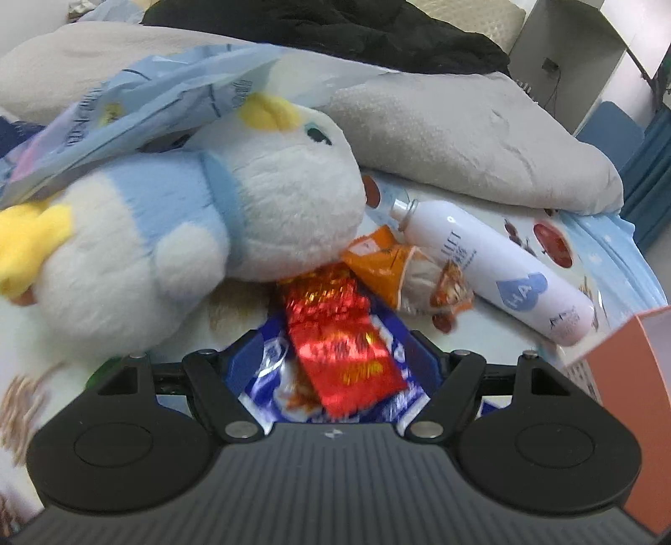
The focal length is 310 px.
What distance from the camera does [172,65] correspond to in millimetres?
132

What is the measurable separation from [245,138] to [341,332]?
0.397 ft

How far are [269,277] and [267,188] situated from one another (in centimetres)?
5.4

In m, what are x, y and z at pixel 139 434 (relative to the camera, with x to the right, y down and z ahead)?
(-0.042, 0.037, 0.050)

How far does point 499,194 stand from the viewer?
35.0 centimetres

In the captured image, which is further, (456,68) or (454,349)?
(456,68)

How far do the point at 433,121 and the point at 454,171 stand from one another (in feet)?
0.20

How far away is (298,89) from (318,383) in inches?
6.76

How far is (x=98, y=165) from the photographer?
0.11 m

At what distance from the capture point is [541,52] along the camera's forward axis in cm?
129.9

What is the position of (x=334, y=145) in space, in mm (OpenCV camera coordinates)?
(-1, -71, 183)

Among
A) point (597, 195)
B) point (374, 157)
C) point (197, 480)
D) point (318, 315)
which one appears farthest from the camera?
point (597, 195)

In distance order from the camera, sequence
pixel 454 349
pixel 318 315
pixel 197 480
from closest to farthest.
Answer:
pixel 197 480, pixel 318 315, pixel 454 349

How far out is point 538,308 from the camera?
23.4 cm

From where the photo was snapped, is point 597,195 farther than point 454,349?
Yes

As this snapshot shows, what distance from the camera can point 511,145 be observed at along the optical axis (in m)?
0.37

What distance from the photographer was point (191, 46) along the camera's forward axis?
0.28 m

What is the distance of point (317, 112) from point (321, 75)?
26 millimetres

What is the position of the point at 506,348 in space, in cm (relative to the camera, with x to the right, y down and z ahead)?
(15.2, 7.6, 24.2)

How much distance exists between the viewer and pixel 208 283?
128 millimetres

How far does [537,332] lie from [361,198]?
23.0 centimetres

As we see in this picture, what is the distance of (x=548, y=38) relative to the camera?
1.20 meters

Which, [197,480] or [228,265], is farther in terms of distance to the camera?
[228,265]
